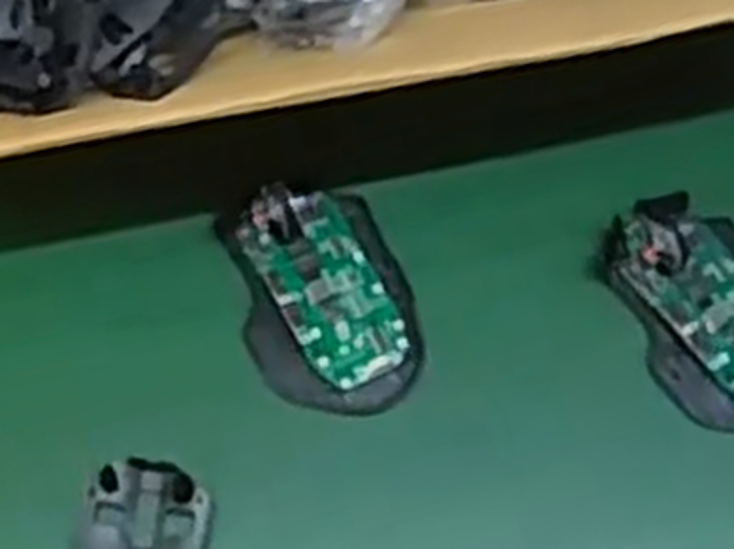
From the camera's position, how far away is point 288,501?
0.623 meters

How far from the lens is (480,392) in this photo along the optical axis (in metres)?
0.646

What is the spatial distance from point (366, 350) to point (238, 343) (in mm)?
57

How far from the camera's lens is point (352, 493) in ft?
2.058

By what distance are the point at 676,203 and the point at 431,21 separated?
162 mm

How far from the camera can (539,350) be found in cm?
65.2

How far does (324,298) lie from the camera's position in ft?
2.127

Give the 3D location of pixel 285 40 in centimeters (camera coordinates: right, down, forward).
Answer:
(-3.2, -9.2, 57.8)

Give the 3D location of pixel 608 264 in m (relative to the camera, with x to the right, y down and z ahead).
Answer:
(0.109, -0.005, 0.664)

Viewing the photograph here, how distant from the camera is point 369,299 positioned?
2.135 ft

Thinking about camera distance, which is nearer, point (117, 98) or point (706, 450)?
point (117, 98)

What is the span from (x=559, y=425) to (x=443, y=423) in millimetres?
50

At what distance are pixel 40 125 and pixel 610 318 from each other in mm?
267

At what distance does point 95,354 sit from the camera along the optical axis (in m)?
0.659

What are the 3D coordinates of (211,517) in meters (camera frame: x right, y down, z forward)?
(-0.064, 0.100, 0.617)

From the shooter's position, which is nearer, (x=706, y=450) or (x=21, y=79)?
(x=21, y=79)

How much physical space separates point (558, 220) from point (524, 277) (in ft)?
0.102

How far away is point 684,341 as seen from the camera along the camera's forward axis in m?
0.655

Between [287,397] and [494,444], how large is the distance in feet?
0.298

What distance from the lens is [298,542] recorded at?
61.9 centimetres
